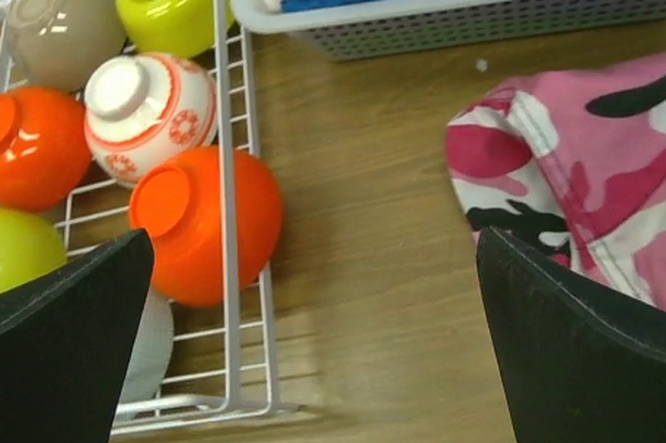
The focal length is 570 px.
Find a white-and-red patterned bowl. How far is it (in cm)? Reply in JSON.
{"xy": [150, 102], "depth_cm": 40.8}
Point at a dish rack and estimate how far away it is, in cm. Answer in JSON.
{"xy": [235, 383], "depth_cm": 30.6}
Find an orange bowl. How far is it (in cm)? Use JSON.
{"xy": [177, 200], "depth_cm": 34.9}
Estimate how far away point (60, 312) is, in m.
0.101
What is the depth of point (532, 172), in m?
0.383
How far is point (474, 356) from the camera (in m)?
0.363
